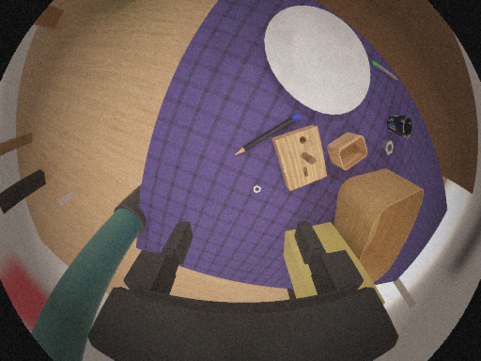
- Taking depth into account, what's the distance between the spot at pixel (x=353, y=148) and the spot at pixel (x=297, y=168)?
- 0.150m
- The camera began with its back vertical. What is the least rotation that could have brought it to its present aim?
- 67°
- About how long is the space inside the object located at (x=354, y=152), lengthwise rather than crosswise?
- 0.065m
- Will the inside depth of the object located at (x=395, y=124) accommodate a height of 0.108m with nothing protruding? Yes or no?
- no
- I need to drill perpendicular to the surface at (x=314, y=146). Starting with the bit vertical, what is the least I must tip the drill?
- 0°
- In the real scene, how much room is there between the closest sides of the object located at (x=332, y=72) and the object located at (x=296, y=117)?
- 0.020m
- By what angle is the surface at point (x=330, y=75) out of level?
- 0°
